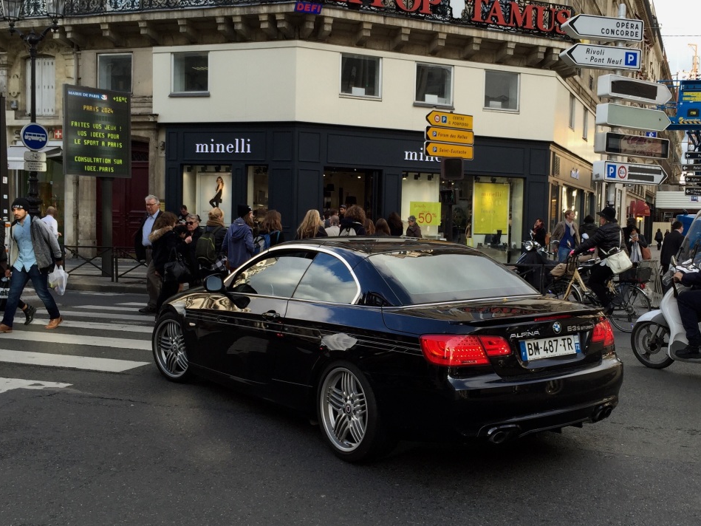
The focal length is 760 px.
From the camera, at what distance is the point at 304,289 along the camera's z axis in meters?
5.48

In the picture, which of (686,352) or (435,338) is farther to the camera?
(686,352)

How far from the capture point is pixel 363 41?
2081cm

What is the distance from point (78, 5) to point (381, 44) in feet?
29.8

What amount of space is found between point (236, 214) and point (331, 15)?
5.96 m

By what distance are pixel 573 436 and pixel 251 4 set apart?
17377 mm

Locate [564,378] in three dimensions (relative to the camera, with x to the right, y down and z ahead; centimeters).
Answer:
(130, 70, 453)

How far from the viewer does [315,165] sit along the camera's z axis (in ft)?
68.0

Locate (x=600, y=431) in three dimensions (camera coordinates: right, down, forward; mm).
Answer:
(1856, 1246, 5546)

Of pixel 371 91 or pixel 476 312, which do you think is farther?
pixel 371 91

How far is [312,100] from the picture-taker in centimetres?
2056

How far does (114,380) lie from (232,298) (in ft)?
6.04

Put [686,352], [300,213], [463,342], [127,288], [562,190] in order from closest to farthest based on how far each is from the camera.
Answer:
[463,342] → [686,352] → [127,288] → [300,213] → [562,190]

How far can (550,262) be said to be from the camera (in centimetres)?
1315

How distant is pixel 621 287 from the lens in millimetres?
11487

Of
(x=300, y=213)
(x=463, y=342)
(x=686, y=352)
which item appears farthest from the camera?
(x=300, y=213)

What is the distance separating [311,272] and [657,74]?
2673 inches

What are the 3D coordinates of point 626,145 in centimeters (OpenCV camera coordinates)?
(516, -219, 1395)

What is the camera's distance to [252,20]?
20.5 meters

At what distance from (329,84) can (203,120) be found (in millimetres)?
3741

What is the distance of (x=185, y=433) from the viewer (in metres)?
5.51

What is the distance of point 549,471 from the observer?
464 centimetres
